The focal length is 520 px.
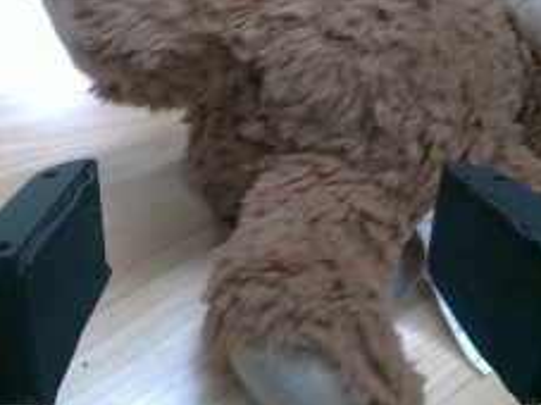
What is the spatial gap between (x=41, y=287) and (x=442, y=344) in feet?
0.634

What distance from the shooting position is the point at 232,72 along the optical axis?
20.9 cm

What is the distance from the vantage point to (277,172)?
0.683 ft

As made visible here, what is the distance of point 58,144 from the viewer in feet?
0.900

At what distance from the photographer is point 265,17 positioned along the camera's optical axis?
0.204m

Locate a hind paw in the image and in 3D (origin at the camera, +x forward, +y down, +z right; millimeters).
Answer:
[303,394], at (163, 60, 10)

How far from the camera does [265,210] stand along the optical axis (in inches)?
7.70

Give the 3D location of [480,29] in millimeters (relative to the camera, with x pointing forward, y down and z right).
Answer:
(235, -77, 92)

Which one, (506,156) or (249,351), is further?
(506,156)

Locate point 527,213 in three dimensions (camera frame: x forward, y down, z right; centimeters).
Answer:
(8.7, 0.2, 4.2)

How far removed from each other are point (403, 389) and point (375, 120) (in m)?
0.098

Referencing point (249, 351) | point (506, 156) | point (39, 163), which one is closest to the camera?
point (249, 351)

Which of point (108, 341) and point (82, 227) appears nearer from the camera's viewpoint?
point (82, 227)

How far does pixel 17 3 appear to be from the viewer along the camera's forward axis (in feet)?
1.186

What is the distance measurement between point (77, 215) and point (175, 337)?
0.435 feet

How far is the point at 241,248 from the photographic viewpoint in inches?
7.15

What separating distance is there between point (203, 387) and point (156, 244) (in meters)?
0.072

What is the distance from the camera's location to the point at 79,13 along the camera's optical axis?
0.193 meters
